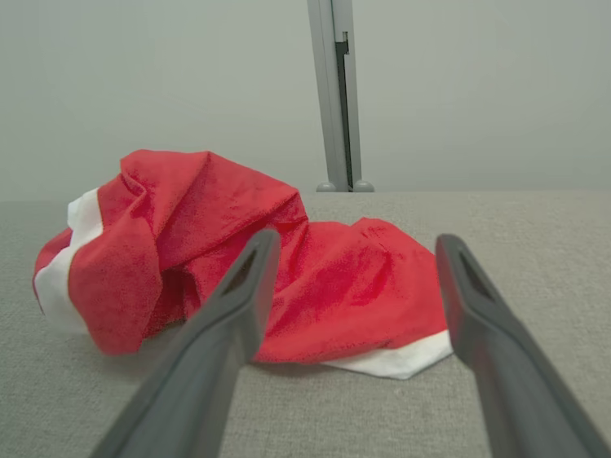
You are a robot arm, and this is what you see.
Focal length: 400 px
### Identify the one closer to the camera: point (550, 293) or point (346, 168).
Point (550, 293).

### Identify the one closer to the camera: point (238, 213) or point (502, 162).
Point (238, 213).

### Identify the one closer to the camera: point (344, 404) or point (7, 385).
Point (344, 404).

### Could you estimate how far point (33, 80) is from the camera?
78.0 centimetres.

